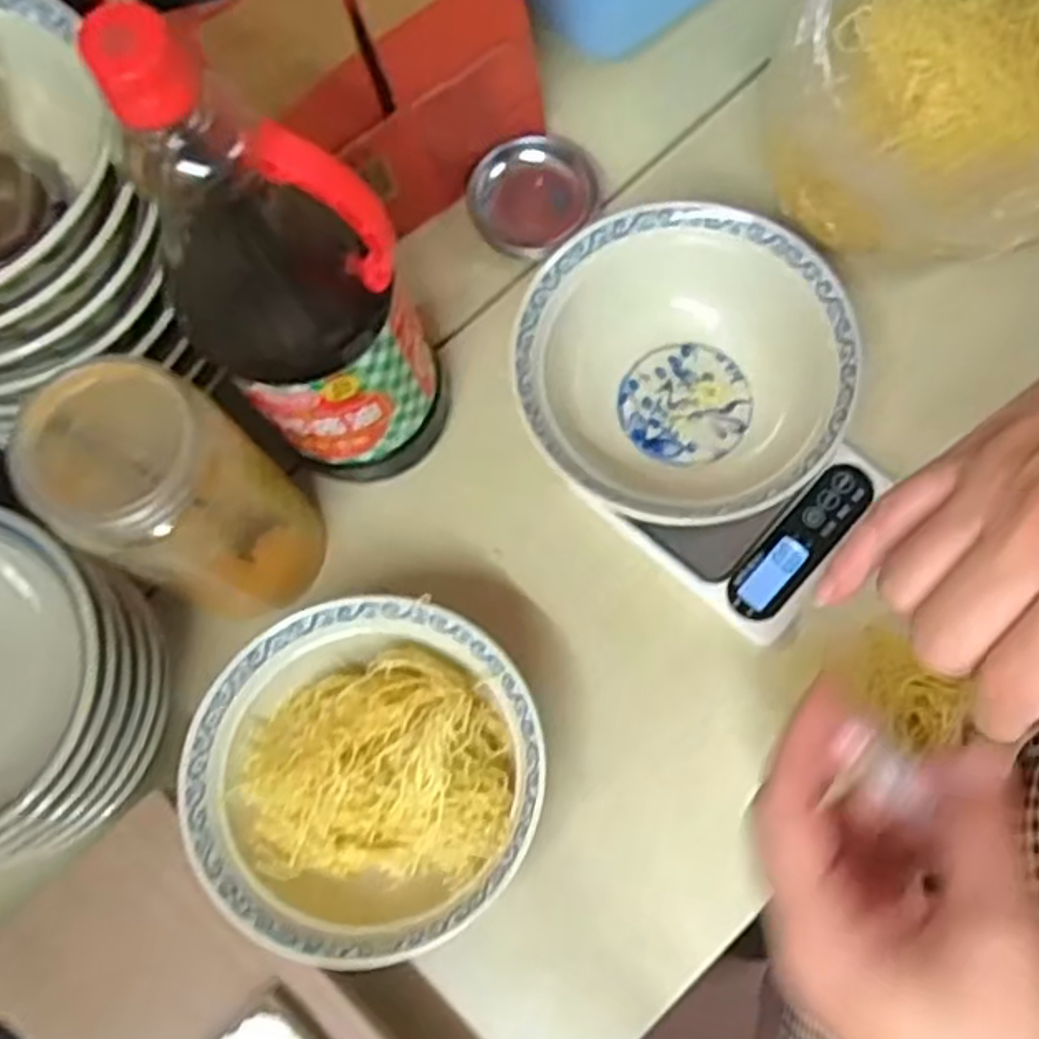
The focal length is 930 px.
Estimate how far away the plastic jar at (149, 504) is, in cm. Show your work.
Edges: (21, 409), (324, 560)
True span ≈ 18.3 cm
Apparent span = √((324 - 21)² + (560 - 409)²) = 339 px
Depth = focal length · true span / apparent span = 930 · 18.3 / 339 = 50.2 cm
